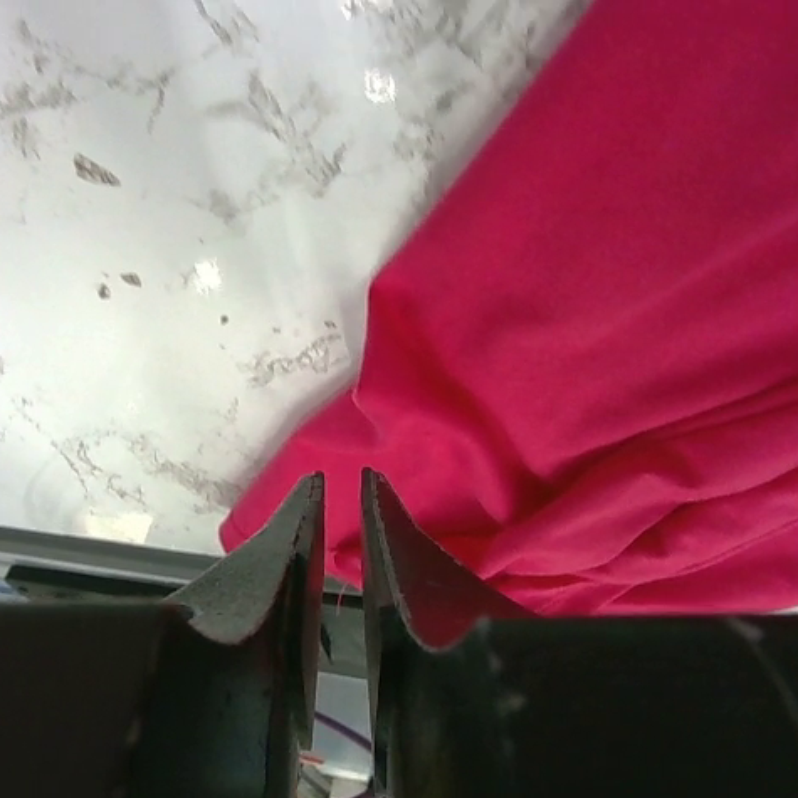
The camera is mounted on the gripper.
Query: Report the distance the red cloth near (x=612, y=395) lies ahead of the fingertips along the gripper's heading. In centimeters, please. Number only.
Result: 3.0
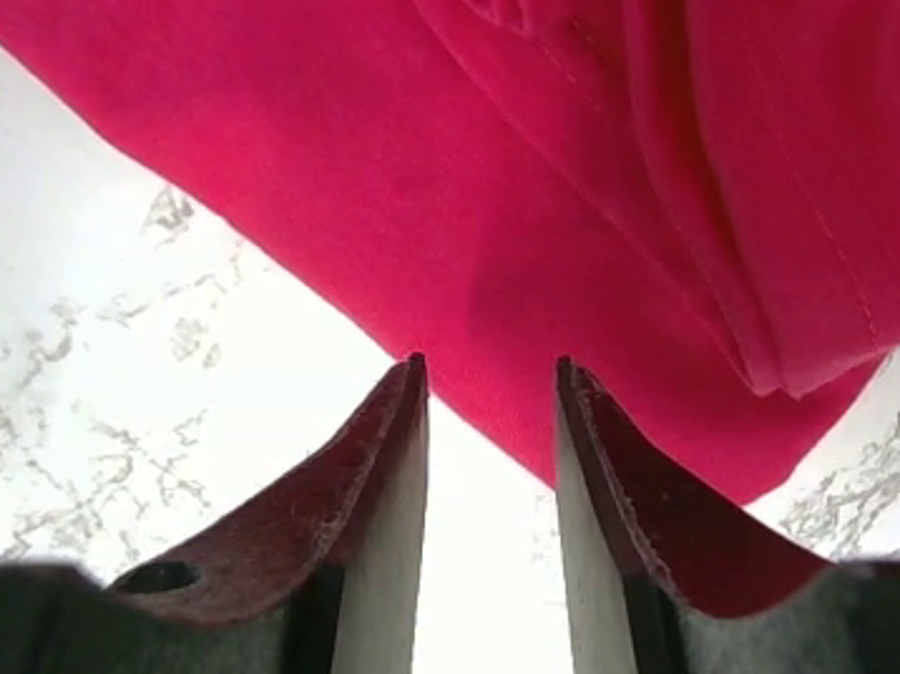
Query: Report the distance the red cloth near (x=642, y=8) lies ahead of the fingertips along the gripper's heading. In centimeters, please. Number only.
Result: 2.4
